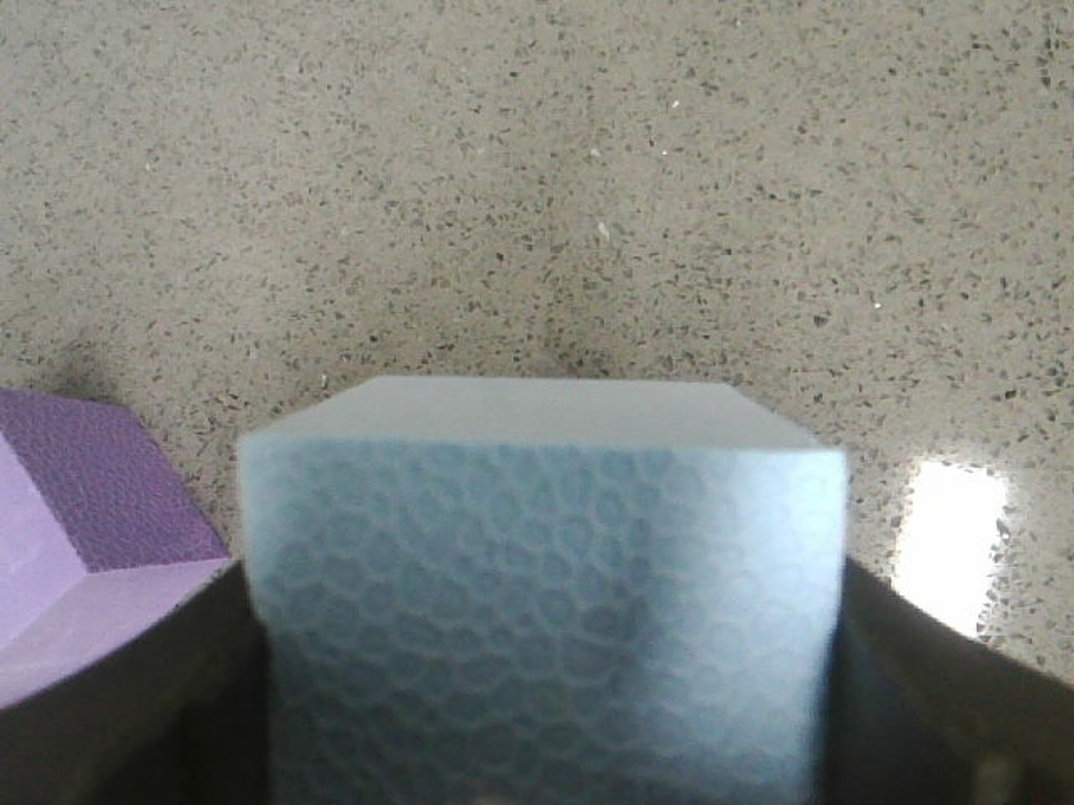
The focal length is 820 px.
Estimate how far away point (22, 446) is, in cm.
20.3
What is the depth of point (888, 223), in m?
0.23
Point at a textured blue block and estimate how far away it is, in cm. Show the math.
Position in the image: (539, 591)
Edge pixels: (252, 591), (838, 591)
Size in pixels = 838 - 252 = 586 px
Real size ≈ 5.9 cm
Distance from the camera = focal length * real size / size in pixels = 820 * 5.9 / 586 = 8.3 cm
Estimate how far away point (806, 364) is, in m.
0.23
